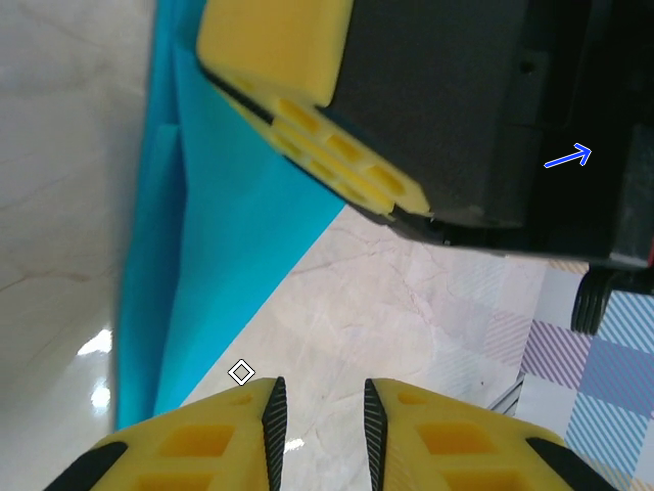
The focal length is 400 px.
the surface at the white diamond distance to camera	0.139 metres
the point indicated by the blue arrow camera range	0.075 metres
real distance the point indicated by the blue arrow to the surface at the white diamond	0.118 metres
